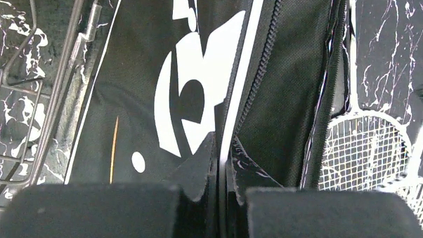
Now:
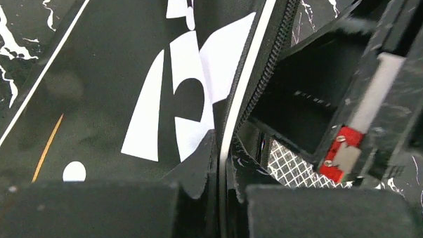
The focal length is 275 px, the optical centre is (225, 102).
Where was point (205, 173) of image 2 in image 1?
on the gripper
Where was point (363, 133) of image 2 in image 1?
out of view
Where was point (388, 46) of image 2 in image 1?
out of view
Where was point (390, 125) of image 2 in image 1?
out of view
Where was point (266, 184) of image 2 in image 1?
on the gripper
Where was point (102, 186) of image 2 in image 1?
on the gripper
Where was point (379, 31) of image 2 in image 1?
out of view
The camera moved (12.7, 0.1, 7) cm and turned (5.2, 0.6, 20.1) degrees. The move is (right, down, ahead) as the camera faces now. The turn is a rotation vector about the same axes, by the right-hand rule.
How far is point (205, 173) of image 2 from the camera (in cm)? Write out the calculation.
Same point in image 1: it moves with the camera, so can't triangulate
Depth by eye ≈ 8.7 cm
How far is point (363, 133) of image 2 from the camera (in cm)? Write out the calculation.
Same point in image 1: out of view, so can't triangulate
Depth by eye ≈ 9.5 cm
